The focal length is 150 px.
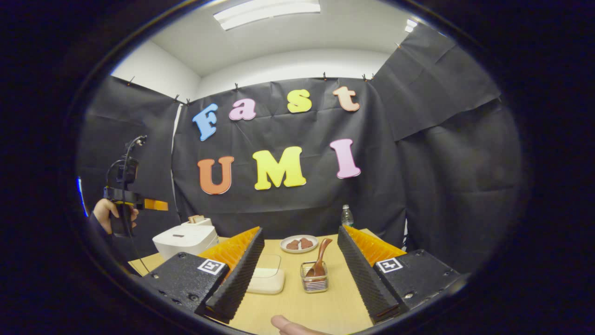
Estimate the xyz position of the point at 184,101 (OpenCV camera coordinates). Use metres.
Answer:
(-1.337, -0.921, 1.177)

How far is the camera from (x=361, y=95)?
1.152m

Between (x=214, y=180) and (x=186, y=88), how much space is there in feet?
5.786

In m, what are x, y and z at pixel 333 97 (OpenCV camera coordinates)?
(0.327, -0.746, 1.176)

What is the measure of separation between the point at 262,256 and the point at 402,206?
1.052 m

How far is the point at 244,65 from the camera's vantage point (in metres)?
1.656

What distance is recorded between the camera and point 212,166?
1012mm

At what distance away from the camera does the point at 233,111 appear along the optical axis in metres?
1.119

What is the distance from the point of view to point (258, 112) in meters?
1.124

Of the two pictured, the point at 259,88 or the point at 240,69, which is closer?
the point at 259,88

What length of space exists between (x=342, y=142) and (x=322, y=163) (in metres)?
0.230

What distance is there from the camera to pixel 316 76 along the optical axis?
1.385 meters

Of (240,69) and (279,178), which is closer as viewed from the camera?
(279,178)

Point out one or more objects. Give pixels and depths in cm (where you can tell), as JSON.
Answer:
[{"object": "bottle", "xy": [346, 216], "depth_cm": 69.6}, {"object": "wire chopstick holder", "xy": [314, 282]}, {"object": "clear rice box", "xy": [266, 280]}, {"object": "wooden spoon", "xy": [320, 264], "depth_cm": 36.7}, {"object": "round plate", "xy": [299, 243], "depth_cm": 72.7}]

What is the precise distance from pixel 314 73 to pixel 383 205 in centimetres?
183.4

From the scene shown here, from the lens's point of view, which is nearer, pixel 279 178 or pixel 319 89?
pixel 279 178

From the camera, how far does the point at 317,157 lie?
3.395 ft

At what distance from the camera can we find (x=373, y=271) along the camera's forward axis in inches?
2.46
